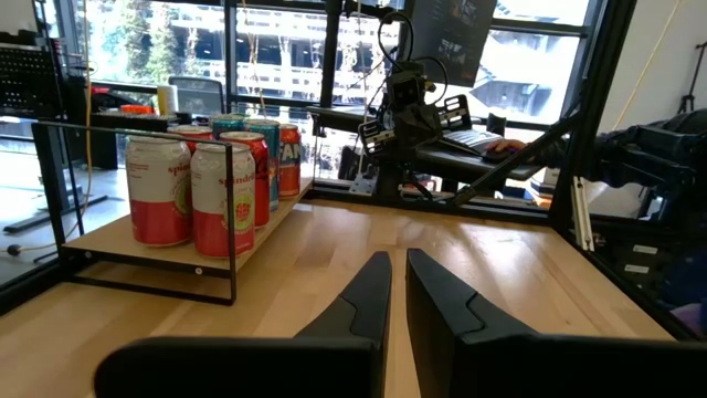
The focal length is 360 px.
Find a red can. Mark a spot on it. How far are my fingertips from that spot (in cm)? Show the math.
Where the fingertips would meet: pixel (389, 265), depth: about 11.0 cm
Red can: pixel (291, 138), depth: about 57.6 cm
Forward = object depth - fingertip depth = 57.6 - 11.0 = 46.6 cm
Right of the fingertips: about -11.6 cm
Down from the fingertips: about -12.2 cm
Straight-line distance = sqrt(forward^2 + right^2 + down^2) = sqrt(46.6^2 + (-11.6)^2 + (-12.2)^2) = 49.5 cm
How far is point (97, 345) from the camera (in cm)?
31.9
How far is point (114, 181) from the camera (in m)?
2.99
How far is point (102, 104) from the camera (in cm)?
225.5
